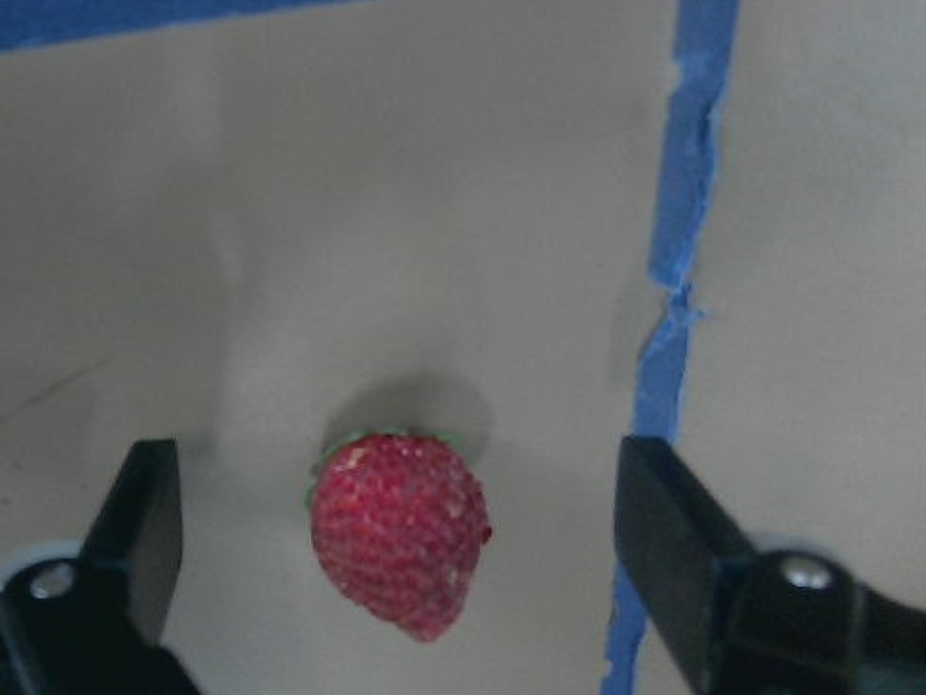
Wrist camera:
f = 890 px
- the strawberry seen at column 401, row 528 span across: 29 mm
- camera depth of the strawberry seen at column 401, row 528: 143 mm
